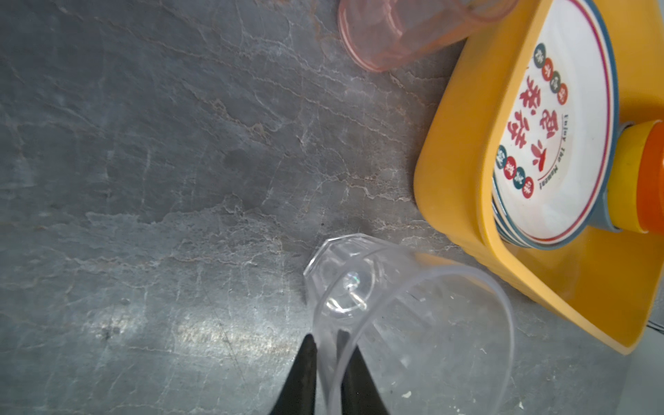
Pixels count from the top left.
Input: At what distance from the camera does the point at 350,173 appear? Roughly is fine.
Output: 7 inches
Input: Depth to the point at 561,120, please. Roughly is fine.
Output: 9 inches
Input: Could you estimate how far the point at 178,256 is from the camera? Roughly is fine.
Output: 5 inches
Input: Distance of the point at 220,48 from the lens? Roughly is fine.
Output: 5 inches
Input: How far off is the point at 220,274 from whoever took this picture? Roughly is fine.
Output: 5 inches
Input: The point at 602,24 closer than 4 inches to the lens?
Output: no
Input: What's the depth of the point at 450,156 in this frame? Roughly is fine.
Output: 6 inches
